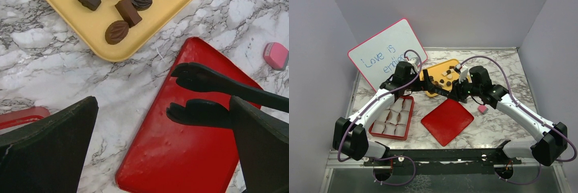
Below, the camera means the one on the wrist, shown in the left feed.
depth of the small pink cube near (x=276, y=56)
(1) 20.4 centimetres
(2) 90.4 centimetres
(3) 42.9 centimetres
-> (3) 42.9 centimetres
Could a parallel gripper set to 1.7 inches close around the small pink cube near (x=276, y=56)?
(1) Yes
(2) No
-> (2) No
